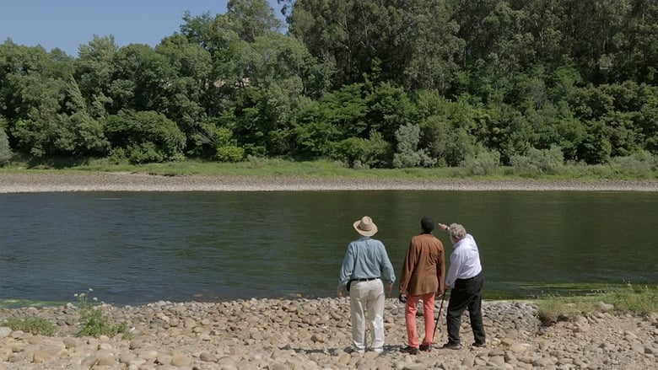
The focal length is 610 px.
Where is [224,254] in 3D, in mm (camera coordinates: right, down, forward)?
(-3592, 2385, 20922)

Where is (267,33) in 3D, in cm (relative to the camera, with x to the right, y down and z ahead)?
(-688, -1708, 6825)

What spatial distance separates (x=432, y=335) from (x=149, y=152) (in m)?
56.2

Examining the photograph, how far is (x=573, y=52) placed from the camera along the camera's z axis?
217ft

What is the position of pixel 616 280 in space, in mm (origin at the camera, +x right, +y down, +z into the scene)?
(7840, 2602, 16562)

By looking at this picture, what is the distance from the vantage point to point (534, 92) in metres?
61.6

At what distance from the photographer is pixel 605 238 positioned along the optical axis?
78.1 ft

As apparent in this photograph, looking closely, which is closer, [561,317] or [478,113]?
[561,317]

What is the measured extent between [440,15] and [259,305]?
53.5 metres

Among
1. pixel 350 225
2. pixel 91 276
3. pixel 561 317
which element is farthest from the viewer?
pixel 350 225

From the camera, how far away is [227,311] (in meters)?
12.7

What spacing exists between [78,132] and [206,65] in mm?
14877

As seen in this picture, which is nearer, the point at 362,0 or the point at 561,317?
the point at 561,317

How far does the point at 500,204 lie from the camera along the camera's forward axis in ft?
123

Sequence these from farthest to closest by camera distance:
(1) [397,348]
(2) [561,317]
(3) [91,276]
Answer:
(3) [91,276] → (2) [561,317] → (1) [397,348]

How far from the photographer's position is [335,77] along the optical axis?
6812 centimetres

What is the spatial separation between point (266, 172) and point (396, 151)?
12.7 meters

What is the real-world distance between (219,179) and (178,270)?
3494 cm

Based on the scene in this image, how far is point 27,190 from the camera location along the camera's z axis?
47.7 meters

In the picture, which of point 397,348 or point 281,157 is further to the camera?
point 281,157

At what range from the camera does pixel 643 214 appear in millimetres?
31891

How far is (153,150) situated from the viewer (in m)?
61.4

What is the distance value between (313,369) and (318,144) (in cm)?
5342
